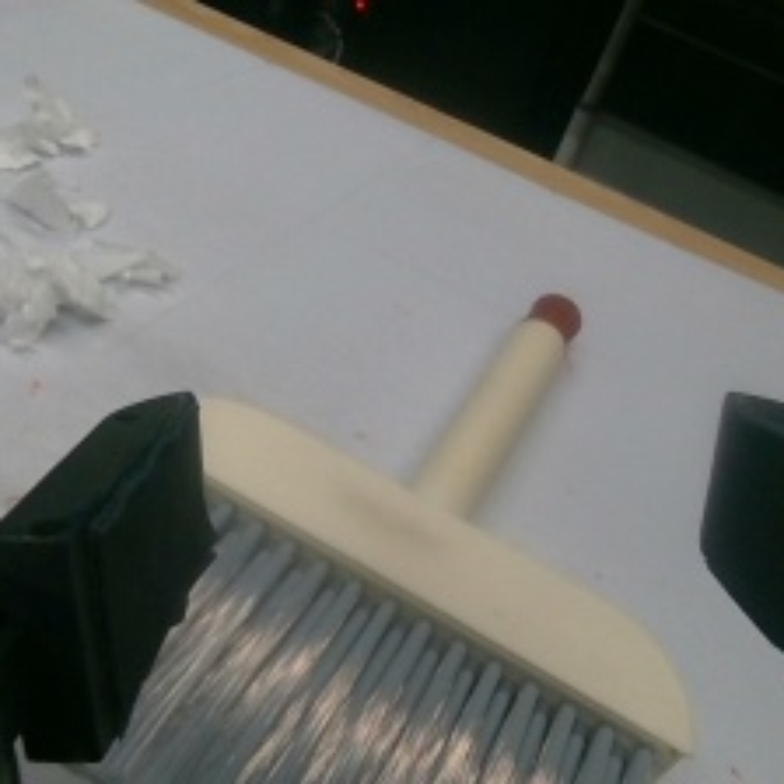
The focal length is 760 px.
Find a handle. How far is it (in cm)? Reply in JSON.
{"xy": [474, 446], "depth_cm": 24.7}
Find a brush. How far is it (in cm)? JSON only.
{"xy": [404, 691], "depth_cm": 17.3}
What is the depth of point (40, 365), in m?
0.236
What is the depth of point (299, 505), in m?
0.195
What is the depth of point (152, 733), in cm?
15.6
